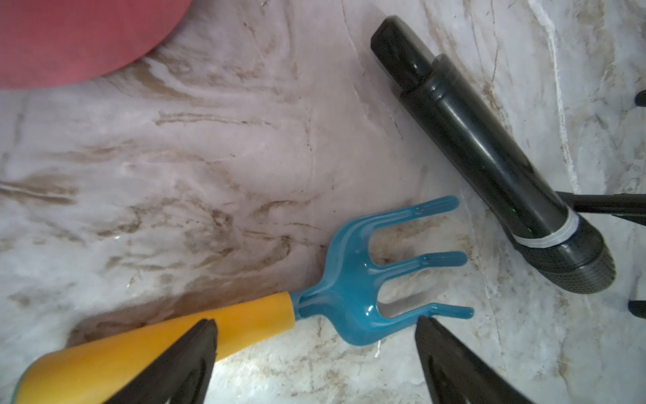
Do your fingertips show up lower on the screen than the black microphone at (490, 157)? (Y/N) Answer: Y
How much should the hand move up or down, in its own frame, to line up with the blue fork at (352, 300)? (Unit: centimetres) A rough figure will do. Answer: Down by 2 centimeters
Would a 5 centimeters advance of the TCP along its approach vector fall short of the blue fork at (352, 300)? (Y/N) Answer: N
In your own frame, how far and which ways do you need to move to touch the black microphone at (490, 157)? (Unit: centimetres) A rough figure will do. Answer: Right by 11 centimeters / up by 5 centimeters / forward by 8 centimeters
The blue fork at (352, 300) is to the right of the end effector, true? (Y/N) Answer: Y
